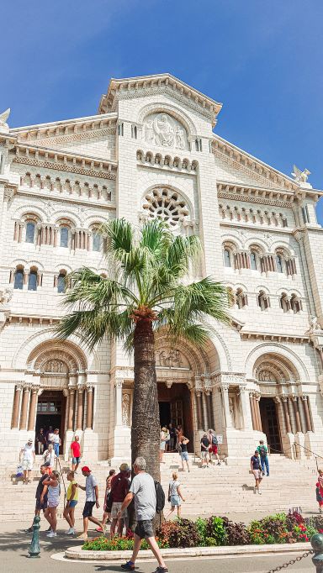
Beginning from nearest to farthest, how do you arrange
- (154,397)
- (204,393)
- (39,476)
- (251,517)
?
(154,397), (251,517), (39,476), (204,393)

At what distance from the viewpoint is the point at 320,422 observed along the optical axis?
1056 inches

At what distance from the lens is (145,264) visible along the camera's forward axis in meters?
13.9

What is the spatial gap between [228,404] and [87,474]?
12.7 m

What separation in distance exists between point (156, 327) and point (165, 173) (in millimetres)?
15343

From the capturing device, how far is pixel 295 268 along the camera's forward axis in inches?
1213

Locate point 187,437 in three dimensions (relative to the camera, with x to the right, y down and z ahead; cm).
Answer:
(138, 815, 2578)

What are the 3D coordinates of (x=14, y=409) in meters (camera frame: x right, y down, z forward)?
(-6.59, 5.53, 21.44)

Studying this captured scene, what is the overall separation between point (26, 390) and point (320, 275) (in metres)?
19.0

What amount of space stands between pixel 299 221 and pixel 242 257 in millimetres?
5397

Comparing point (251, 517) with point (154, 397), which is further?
point (251, 517)

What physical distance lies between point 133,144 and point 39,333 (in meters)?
13.1

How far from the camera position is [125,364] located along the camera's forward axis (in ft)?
74.7

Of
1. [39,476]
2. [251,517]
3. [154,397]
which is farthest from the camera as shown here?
[39,476]

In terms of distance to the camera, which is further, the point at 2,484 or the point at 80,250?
the point at 80,250

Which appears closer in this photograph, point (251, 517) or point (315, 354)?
point (251, 517)

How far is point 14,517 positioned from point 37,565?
22.7 ft

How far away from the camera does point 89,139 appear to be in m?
28.8

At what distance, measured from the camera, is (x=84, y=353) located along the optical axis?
2369cm

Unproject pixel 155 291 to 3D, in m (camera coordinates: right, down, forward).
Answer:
(-0.19, 0.16, 14.22)

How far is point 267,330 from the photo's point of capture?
27969 millimetres

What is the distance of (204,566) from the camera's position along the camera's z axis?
348 inches

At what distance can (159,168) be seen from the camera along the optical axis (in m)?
29.3
